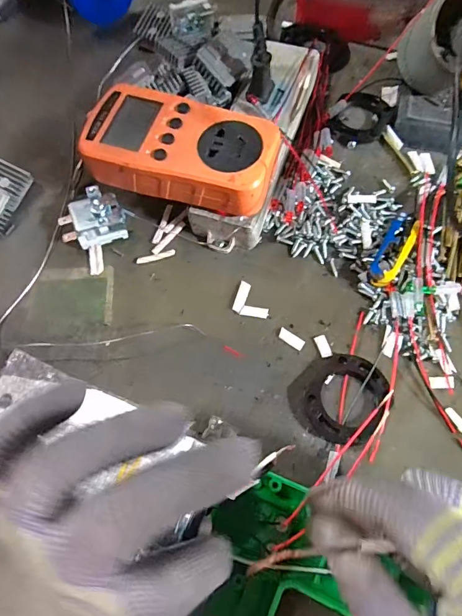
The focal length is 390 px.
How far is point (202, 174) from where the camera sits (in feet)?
0.82

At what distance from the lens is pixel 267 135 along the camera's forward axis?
0.25 metres

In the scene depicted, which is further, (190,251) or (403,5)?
(403,5)

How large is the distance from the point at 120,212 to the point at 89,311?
0.08 meters

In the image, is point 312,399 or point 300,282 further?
point 300,282

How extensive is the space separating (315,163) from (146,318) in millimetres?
186

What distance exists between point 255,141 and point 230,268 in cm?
9.0

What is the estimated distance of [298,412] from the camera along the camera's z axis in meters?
0.26

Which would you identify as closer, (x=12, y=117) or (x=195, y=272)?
(x=195, y=272)

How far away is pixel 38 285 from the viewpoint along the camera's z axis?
29.4 centimetres

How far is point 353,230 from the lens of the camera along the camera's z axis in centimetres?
30.4

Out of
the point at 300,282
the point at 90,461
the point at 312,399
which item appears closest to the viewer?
the point at 90,461

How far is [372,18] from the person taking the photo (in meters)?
0.36

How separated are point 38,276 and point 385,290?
0.842 ft

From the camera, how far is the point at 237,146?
254 mm

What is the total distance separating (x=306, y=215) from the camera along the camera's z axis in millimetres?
306

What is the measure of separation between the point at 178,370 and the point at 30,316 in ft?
0.38

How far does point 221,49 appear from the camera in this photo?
0.30 m

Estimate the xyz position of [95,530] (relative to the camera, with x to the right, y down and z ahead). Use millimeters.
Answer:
(-44, 73, 129)

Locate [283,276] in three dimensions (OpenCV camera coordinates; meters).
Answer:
(0.039, -0.024, 0.295)

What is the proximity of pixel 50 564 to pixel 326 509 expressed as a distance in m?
0.11

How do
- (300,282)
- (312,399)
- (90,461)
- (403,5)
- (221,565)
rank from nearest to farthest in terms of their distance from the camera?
(90,461), (221,565), (312,399), (300,282), (403,5)

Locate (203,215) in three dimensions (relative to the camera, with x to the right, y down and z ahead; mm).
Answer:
(-20, -66, 279)
